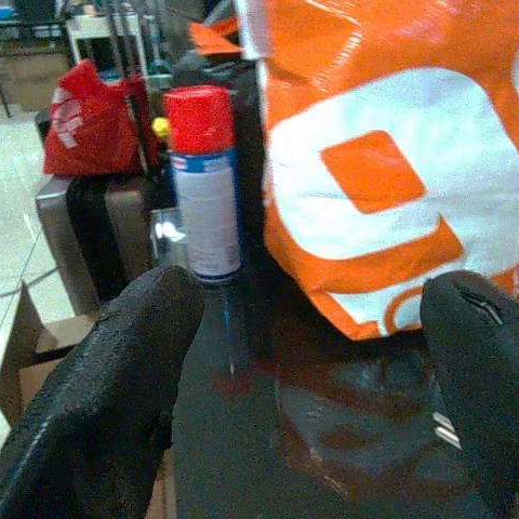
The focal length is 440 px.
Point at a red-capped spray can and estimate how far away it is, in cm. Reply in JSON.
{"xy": [200, 116], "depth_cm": 35.4}
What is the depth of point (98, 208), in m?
0.881
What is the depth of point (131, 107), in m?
0.886
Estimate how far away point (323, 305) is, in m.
0.353
